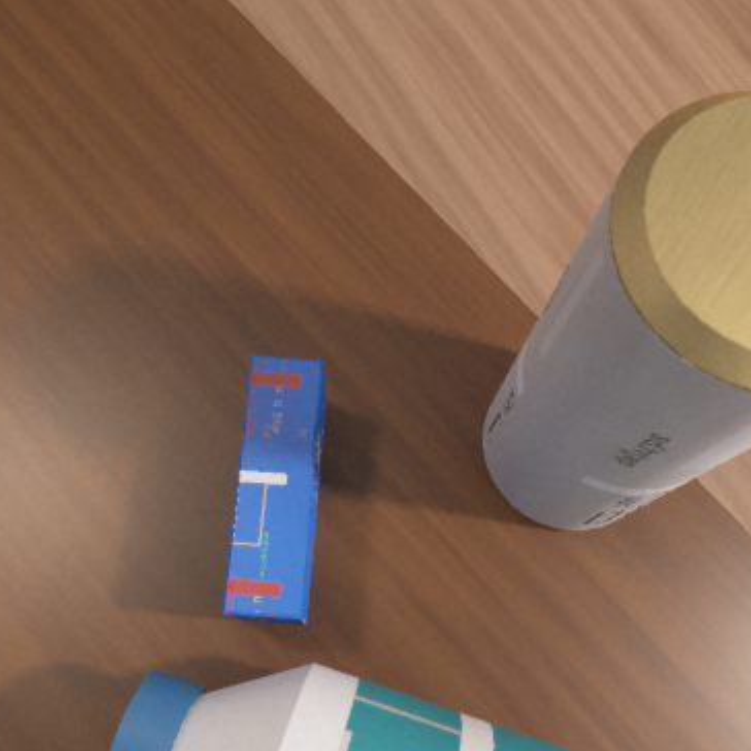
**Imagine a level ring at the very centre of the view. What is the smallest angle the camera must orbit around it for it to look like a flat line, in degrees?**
~70 deg

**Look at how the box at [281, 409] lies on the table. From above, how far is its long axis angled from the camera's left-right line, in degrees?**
~86 deg

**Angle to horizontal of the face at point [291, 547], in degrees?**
~1 deg

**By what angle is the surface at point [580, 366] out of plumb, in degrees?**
~0 deg

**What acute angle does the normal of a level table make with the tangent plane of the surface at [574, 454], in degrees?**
~0 deg

